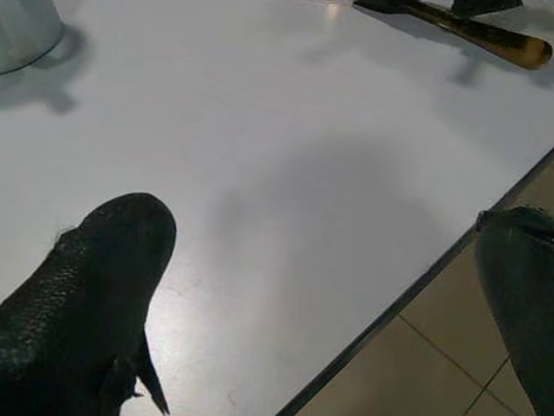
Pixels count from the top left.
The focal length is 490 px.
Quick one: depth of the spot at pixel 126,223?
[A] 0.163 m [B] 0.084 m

[B] 0.084 m

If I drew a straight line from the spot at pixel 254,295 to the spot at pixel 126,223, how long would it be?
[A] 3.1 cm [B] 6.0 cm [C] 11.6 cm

[C] 11.6 cm

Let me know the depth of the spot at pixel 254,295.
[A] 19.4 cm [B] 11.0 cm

[A] 19.4 cm

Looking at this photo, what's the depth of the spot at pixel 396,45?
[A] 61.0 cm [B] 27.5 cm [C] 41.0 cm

[B] 27.5 cm

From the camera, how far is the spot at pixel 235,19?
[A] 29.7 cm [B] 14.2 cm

[A] 29.7 cm

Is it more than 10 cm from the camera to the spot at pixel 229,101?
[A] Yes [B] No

[A] Yes

